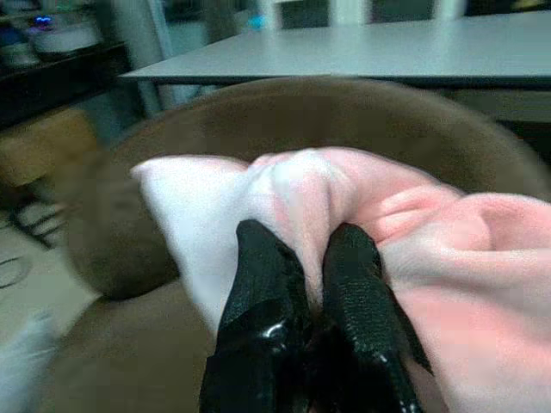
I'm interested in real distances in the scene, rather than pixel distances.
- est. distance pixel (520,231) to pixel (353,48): 95 centimetres.
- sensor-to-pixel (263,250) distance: 7 centimetres.
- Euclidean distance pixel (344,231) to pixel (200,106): 73 centimetres.
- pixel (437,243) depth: 8 centimetres.
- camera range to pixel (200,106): 76 centimetres.
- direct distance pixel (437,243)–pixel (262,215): 4 centimetres.
